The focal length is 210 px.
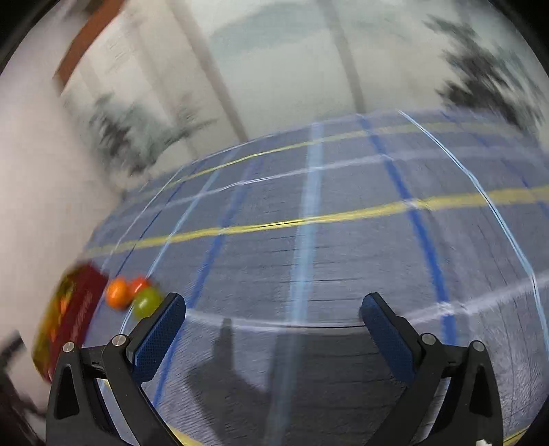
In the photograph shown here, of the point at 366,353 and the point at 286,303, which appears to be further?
the point at 286,303

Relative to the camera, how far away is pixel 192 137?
104.4 cm

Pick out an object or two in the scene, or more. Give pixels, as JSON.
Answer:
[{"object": "tin box", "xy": [69, 319]}]

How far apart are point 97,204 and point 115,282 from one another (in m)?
1.835

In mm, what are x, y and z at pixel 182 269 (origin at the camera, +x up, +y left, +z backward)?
(-43, 106, -230)

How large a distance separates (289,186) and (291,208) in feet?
0.164

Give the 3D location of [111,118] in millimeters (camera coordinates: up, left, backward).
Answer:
(815, 1150, -999)

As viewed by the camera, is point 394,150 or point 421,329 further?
point 394,150

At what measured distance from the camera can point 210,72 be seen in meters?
0.643

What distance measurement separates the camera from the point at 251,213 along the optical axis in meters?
0.259

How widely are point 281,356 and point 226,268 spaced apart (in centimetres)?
10.7

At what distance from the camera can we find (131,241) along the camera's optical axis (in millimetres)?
359

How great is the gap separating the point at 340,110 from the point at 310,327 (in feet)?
2.601

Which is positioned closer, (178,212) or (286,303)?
(286,303)

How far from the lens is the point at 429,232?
0.143 metres

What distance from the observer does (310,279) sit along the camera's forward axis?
0.161 metres

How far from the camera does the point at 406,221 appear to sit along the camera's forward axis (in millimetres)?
161

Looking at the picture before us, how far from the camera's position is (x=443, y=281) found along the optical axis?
0.110m
